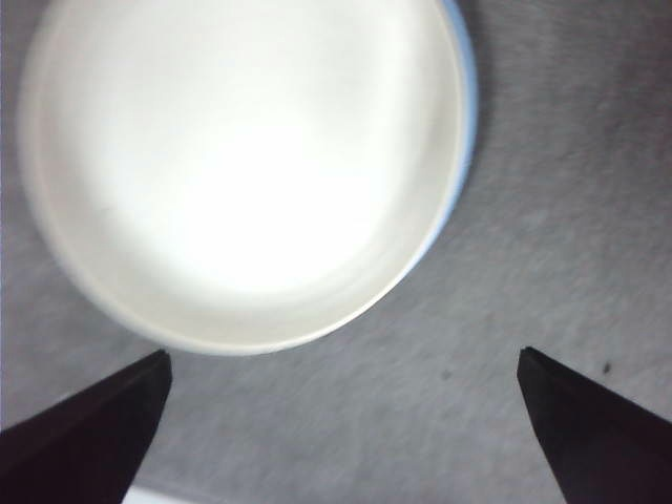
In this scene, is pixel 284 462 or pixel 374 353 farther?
pixel 284 462

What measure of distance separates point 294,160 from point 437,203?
7.4 centimetres

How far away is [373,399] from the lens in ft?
0.833

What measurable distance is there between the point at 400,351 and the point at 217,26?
0.614ft

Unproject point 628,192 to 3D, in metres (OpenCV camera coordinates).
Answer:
(0.128, -0.026, 0.214)

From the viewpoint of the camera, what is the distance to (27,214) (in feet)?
0.912

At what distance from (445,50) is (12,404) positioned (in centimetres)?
33.3

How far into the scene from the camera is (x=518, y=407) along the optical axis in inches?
9.38

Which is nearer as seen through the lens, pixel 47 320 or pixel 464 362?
pixel 464 362

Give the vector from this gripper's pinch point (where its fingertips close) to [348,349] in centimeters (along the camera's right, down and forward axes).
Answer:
(0.1, 2.3, 12.9)

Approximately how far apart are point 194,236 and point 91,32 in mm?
111

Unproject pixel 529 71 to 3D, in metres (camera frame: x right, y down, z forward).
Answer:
(0.084, -0.081, 0.216)

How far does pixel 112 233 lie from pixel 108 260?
1.5 cm

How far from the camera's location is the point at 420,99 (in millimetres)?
221

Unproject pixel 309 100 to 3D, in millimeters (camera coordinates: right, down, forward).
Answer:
(-17, -74, 233)

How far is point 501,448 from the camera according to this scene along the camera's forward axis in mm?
243

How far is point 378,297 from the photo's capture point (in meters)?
0.216

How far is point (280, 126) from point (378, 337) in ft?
0.392

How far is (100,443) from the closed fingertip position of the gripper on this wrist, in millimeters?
58

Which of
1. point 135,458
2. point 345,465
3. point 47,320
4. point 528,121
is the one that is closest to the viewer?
point 135,458

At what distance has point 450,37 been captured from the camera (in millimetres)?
207

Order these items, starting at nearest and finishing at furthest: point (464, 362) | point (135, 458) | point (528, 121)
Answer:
1. point (135, 458)
2. point (528, 121)
3. point (464, 362)

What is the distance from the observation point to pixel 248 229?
248 millimetres

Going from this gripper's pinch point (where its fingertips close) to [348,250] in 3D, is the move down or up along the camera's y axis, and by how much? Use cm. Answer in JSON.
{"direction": "up", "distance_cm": 3.0}

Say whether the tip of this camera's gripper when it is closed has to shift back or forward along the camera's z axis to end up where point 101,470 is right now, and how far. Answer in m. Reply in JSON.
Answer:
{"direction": "back", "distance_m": 0.029}

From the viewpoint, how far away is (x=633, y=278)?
219 mm

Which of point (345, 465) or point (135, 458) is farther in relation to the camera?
point (345, 465)
